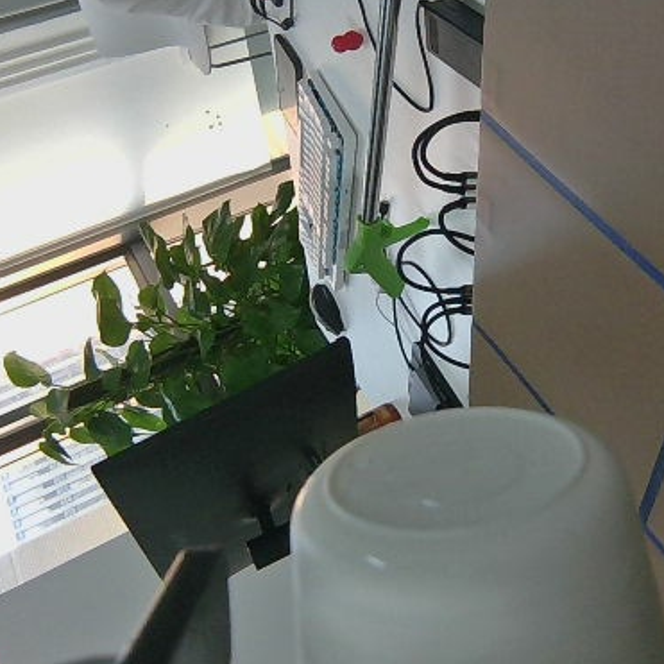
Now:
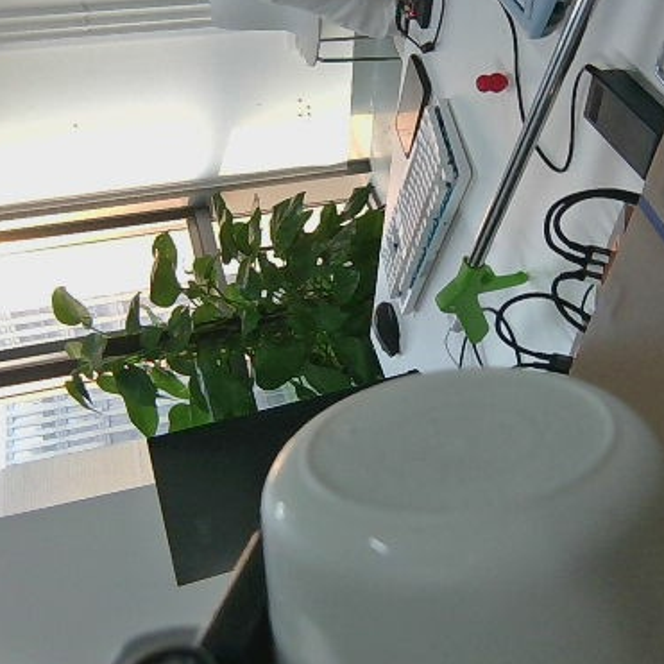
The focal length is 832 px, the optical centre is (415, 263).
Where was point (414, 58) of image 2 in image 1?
[278, 37]
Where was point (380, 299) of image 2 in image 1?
[313, 283]
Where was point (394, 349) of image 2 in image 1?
[338, 327]
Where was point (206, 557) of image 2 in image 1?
hidden
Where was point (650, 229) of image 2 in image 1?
[496, 139]
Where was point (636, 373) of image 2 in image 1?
[524, 279]
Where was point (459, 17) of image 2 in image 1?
out of view
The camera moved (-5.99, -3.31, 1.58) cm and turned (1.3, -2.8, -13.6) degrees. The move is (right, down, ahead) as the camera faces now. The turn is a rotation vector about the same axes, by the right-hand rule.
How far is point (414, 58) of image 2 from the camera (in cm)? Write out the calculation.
Match in image 1: (278, 37)
Lens distortion: small
Corrected for the turn = (278, 37) rotated by (-1.3, 2.8, 13.6) degrees = (374, 37)
Disparity in x = 374 − 414 = -40 px
Pixels from centre = 374 − 415 = -41 px
Depth = (focal length × move right − pixels from centre × move ahead) / disparity = (832 × (-5.99) − (-41) × 1.58) / (-40) = (-4983.68 − (-64.78)) / (-40) = -4918.9 / (-40) = 123.0 cm
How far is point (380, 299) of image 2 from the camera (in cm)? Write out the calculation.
Match in image 1: (313, 283)
Lens distortion: small
Corrected for the turn = (313, 283) rotated by (-1.3, 2.8, 13.6) degrees = (350, 282)
Disparity in x = 350 − 380 = -30 px
Pixels from centre = 350 − 415 = -65 px
Depth = (focal length × move right − pixels from centre × move ahead) / disparity = (832 × (-5.99) − (-65) × 1.58) / (-30) = (-4983.68 − (-102.7)) / (-30) = -4880.98 / (-30) = 162.7 cm
